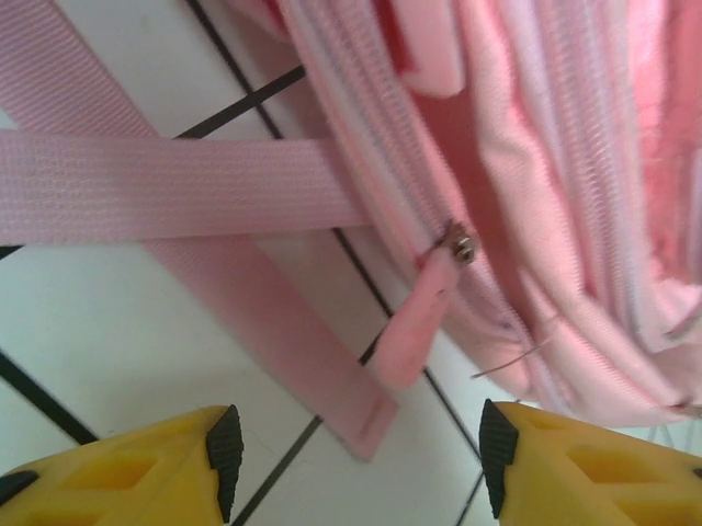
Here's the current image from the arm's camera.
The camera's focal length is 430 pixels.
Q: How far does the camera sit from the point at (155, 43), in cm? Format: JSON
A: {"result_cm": 12.3}
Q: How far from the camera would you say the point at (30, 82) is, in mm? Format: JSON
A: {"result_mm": 103}
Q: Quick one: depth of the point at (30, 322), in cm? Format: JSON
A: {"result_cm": 10.1}
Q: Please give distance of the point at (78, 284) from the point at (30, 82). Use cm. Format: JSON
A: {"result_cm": 5.0}
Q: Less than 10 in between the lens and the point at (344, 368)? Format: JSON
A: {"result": true}
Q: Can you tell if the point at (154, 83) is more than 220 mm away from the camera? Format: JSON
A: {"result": false}
